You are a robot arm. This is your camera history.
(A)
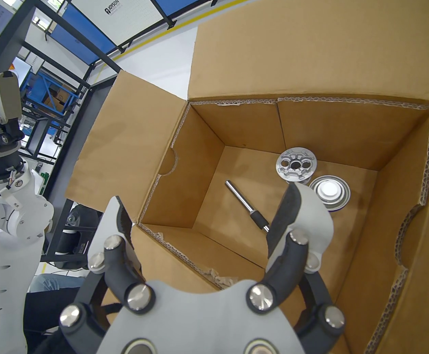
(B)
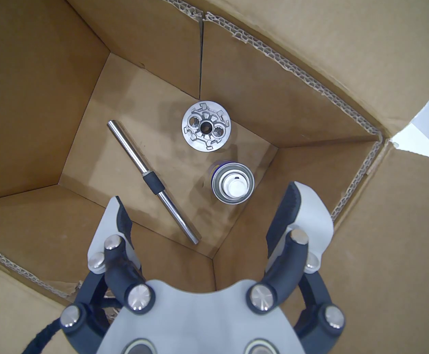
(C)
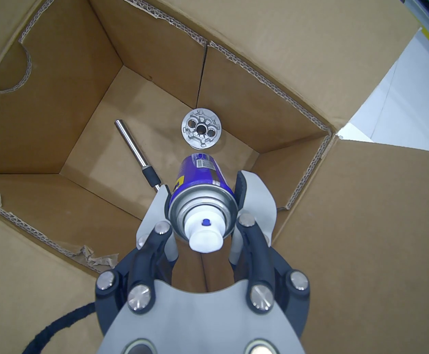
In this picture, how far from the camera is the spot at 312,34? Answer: 13.8cm
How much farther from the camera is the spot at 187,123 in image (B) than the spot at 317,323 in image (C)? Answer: 9.0cm
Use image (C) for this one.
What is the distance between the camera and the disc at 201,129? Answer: 24.9cm
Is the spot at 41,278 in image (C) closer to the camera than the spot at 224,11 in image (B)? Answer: no
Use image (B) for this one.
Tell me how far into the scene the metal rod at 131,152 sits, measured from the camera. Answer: 23.9cm
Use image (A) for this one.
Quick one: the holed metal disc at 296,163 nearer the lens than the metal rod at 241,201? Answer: yes
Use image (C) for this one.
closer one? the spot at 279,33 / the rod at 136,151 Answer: the spot at 279,33
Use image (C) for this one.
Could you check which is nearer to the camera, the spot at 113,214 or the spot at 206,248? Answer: the spot at 206,248
